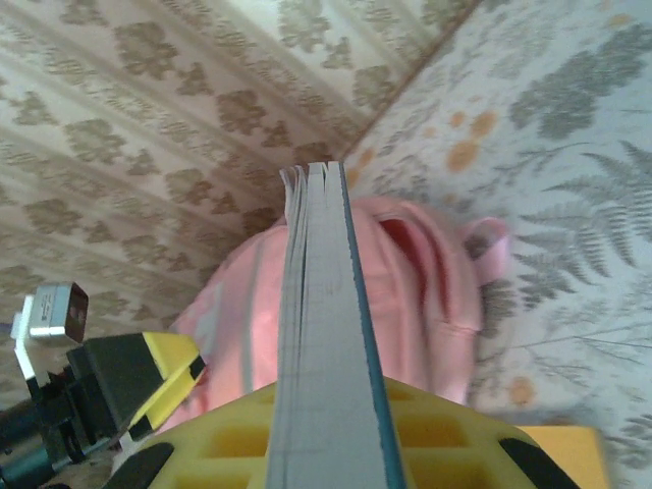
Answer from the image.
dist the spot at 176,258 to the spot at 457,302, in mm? 512
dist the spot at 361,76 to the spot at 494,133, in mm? 232
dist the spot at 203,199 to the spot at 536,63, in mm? 480
